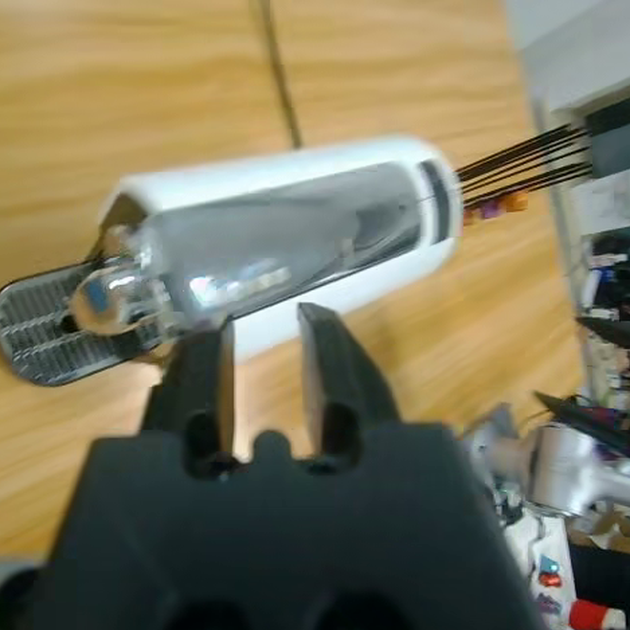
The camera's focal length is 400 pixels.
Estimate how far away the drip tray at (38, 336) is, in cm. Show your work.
Real size ≈ 8.3 cm
Edge pixels: (50, 271), (90, 374)
Apparent size = √((90 - 50)² + (374 - 271)²) = 110 px
Depth = focal length × real size / apparent size = 400 × 8.3 / 110 = 30.2 cm
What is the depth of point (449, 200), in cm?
24.0
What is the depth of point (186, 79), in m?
0.384
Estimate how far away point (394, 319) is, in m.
0.537
